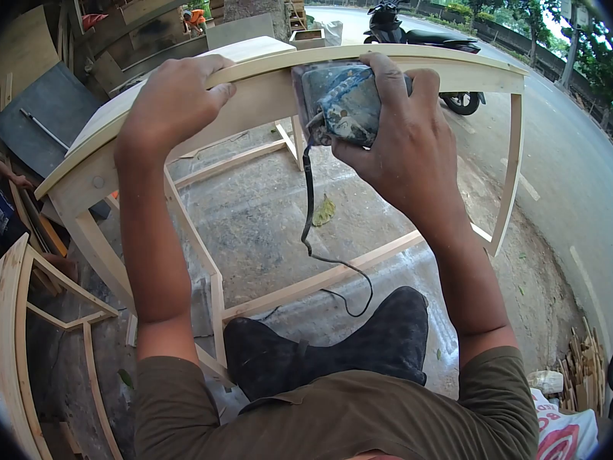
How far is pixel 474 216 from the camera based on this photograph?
1.10 metres

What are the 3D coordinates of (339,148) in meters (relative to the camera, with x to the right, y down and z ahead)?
(0.031, -0.076, 0.210)

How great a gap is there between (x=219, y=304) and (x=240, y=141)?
3.958 ft

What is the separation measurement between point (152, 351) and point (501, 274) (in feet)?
4.56

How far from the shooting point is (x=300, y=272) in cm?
103.0

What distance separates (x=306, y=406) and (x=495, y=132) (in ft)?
8.55

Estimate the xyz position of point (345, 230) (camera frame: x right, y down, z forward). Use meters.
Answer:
(0.186, 0.002, 1.122)

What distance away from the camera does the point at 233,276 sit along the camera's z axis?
3.389 ft

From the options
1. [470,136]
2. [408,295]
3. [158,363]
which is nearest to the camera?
[158,363]

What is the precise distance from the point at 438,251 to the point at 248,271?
93.6 cm

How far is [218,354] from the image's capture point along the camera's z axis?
64.4cm

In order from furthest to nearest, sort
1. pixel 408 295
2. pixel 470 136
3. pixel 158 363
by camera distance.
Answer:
pixel 470 136 → pixel 408 295 → pixel 158 363

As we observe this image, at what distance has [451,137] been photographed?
6.90 inches

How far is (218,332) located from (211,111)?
738 mm

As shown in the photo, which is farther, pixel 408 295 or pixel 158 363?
pixel 408 295

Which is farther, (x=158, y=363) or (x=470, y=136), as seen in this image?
(x=470, y=136)

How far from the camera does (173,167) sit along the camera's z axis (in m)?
1.50

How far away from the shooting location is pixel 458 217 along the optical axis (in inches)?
7.43

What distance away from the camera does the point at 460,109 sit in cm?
159.9

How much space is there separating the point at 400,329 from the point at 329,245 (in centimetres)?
55.8

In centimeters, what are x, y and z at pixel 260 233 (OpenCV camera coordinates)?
(-22.4, 1.8, 114.7)

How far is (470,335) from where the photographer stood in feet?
0.88
